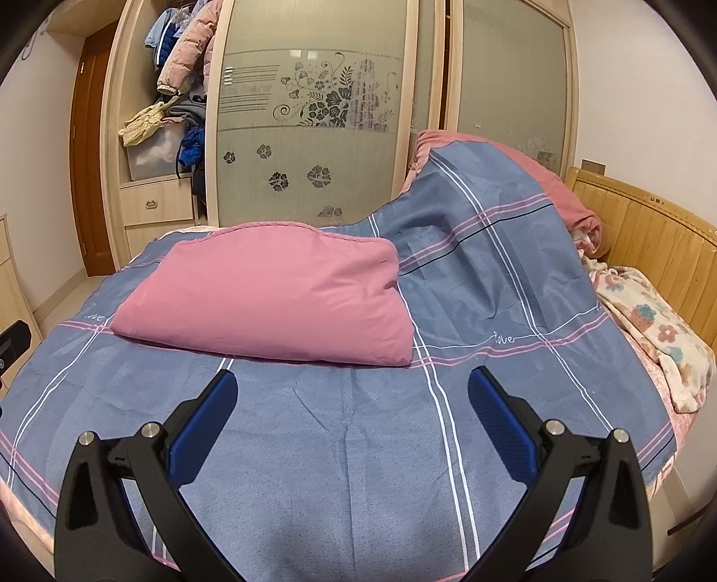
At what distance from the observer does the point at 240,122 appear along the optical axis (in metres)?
0.854

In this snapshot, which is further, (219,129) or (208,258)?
(219,129)

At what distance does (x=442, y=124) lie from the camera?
991 millimetres

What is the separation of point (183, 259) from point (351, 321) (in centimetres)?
36.4

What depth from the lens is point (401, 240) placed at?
0.743m

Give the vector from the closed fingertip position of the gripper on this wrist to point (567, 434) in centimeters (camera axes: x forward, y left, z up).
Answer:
(-7.1, -6.5, -0.8)

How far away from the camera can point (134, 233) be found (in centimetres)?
103.3

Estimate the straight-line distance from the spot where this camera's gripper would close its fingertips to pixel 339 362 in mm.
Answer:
292

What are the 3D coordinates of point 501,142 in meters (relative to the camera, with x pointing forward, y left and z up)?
(1.019, -0.683, 0.700)

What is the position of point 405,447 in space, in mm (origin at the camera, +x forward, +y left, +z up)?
(284, -59, -183)

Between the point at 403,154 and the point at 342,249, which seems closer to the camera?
the point at 342,249

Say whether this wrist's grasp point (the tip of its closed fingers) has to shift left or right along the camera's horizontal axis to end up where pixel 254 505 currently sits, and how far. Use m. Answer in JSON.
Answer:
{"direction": "left", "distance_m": 0.101}

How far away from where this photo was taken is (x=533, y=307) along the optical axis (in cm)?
54.1

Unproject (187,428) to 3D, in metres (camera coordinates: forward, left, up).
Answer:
(0.068, 0.053, -0.044)

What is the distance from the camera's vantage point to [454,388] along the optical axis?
369mm

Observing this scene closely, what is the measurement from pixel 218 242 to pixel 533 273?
707mm

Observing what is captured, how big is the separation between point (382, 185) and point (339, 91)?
43.4 cm

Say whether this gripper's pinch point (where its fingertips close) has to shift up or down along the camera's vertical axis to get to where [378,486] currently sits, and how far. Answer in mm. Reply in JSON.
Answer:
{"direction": "down", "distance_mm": 170}

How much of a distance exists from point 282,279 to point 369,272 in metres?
0.160

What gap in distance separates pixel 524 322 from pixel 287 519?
59.1 centimetres

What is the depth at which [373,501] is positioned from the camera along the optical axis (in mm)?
223

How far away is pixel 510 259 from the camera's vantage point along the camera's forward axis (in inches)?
22.15

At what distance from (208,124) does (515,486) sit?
1311mm

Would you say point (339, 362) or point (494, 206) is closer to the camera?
point (339, 362)

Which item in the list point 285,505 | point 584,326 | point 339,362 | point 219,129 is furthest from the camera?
point 219,129

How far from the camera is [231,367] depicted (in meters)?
0.371

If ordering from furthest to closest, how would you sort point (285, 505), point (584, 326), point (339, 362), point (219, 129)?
point (219, 129)
point (584, 326)
point (339, 362)
point (285, 505)
